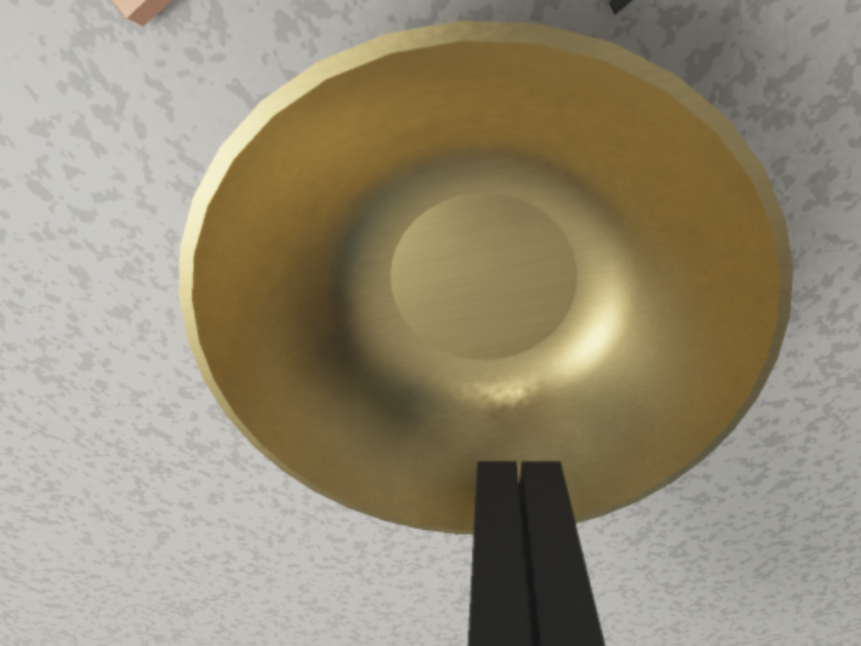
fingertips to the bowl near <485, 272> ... 8.8 centimeters
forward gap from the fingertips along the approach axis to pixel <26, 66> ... 9.6 centimeters
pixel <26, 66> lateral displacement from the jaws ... left by 13.3 centimeters
